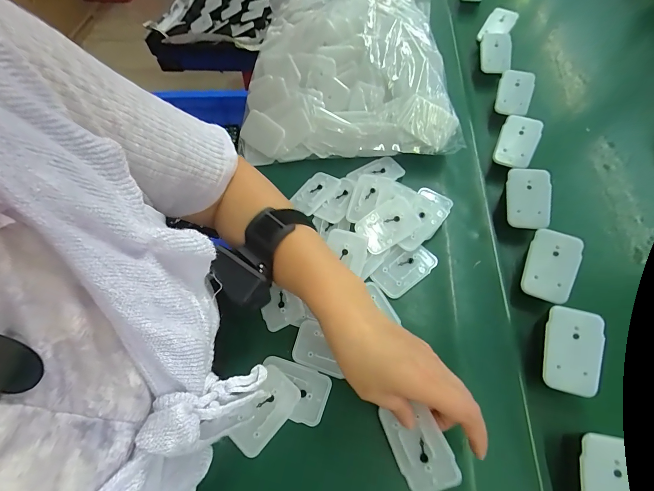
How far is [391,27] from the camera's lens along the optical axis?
37.8 centimetres

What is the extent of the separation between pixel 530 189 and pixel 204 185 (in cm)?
33.2

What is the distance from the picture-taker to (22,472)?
0.415 ft

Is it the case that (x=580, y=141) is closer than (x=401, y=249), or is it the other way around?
(x=401, y=249)

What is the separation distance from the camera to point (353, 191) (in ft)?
1.271

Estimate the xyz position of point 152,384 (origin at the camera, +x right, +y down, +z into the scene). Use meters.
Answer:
(-0.090, 0.072, 0.165)

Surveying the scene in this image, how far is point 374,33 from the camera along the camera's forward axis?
1.248 feet

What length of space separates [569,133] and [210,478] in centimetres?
119.6

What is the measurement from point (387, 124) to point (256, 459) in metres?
0.374

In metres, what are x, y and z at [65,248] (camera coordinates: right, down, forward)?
(-0.110, 0.001, 0.134)

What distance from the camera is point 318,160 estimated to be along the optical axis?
1.392 feet

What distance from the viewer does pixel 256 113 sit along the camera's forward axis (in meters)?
0.430

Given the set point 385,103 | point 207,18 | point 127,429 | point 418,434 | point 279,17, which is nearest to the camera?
point 127,429

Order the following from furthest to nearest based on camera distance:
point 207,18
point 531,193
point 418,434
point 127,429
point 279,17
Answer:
point 207,18, point 279,17, point 531,193, point 418,434, point 127,429

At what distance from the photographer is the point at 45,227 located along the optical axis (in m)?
0.129

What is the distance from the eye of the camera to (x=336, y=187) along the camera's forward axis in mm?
398

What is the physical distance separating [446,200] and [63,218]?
34.9cm

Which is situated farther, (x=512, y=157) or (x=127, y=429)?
(x=512, y=157)

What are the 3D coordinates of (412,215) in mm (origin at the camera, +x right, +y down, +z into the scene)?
(95, -34, 355)

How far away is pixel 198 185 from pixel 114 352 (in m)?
0.147

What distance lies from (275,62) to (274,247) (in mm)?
294

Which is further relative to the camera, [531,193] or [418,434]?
[531,193]

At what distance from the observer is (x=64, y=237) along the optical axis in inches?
5.28
